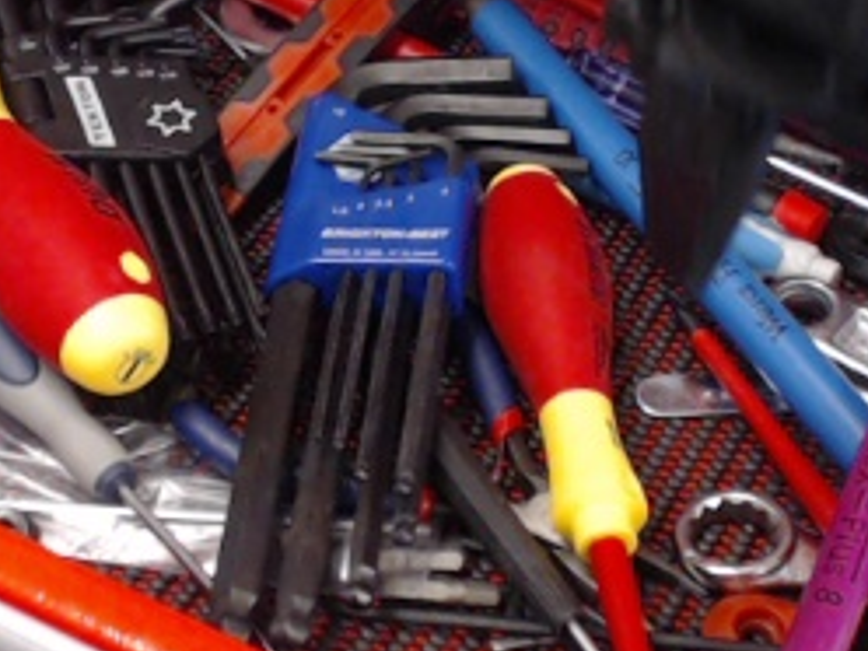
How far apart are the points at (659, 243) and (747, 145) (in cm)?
2.1
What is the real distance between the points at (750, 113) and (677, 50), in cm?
1.5
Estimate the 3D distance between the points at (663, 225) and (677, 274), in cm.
1.2
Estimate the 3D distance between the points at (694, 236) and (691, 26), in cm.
3.8
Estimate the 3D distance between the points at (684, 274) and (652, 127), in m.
0.03
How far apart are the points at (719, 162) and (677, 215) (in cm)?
1.7
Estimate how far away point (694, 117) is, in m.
0.32
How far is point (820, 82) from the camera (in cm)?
31.7
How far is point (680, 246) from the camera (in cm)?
34.1
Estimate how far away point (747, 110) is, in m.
0.32
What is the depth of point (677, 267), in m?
0.35
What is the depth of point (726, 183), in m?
0.34
